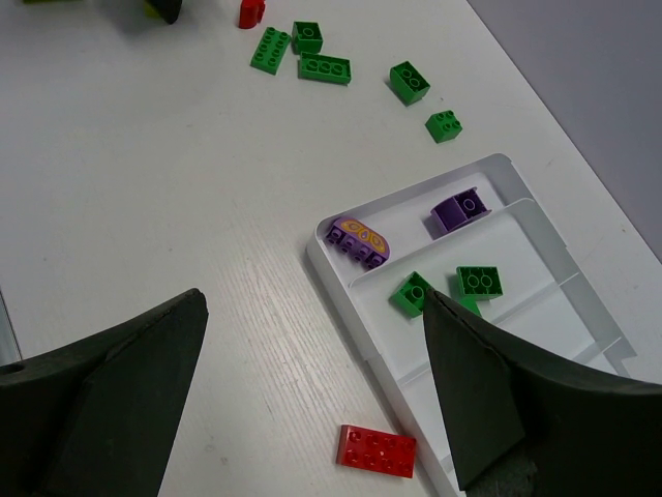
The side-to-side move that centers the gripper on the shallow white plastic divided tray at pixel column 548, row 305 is 255 mm to the right.
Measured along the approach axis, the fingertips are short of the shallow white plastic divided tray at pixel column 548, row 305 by 166 mm.
